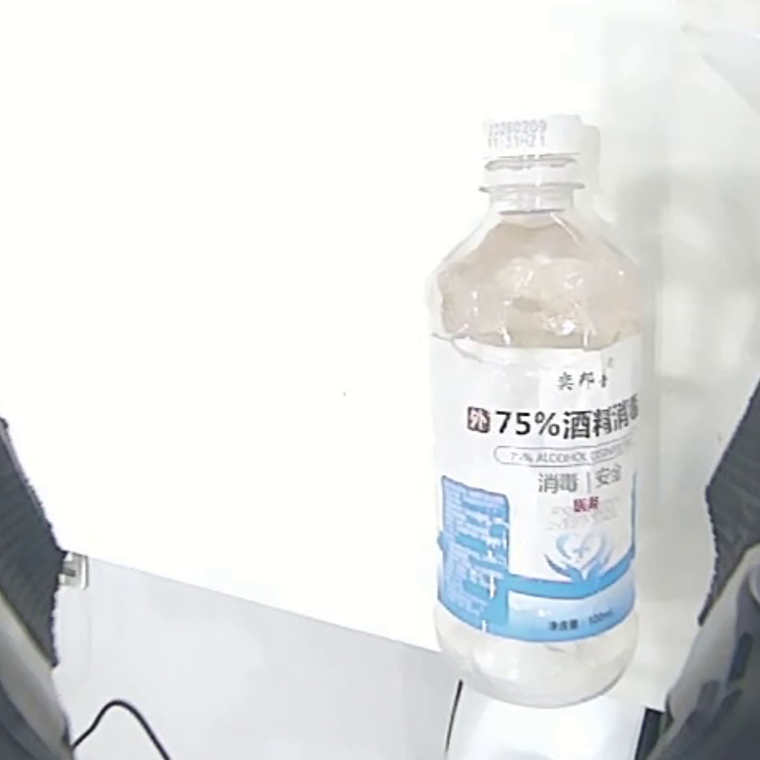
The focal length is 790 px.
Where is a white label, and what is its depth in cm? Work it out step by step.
Location: (532, 431)
Edge pixels: (536, 349), (536, 640)
Span in pixels = 640 - 349 = 291 px
Real span ≈ 8.8 cm
Distance from the camera = focal length * real span / span in pixels = 790 * 8.8 / 291 = 23.9 cm
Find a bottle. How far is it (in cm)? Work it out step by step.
Location: (540, 305)
Edge pixels: (537, 117), (537, 704)
Span in pixels = 704 - 117 = 587 px
Real span ≈ 17.5 cm
Distance from the camera = focal length * real span / span in pixels = 790 * 17.5 / 587 = 23.6 cm
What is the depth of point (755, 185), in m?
0.247
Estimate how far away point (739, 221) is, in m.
0.251
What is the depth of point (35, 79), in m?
0.309
